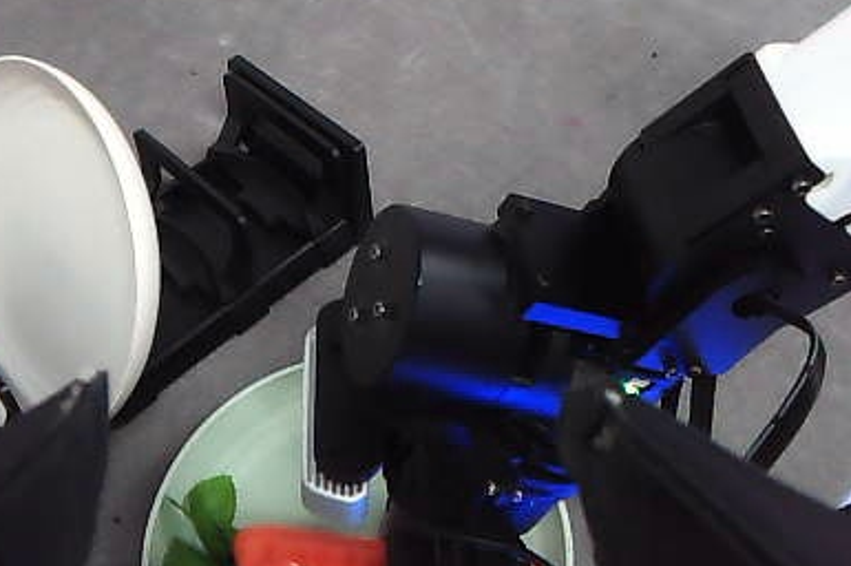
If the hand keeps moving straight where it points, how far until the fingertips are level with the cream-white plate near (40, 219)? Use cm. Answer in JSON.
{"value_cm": 38.5}
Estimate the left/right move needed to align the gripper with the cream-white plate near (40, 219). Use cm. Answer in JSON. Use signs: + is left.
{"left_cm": 16.0}
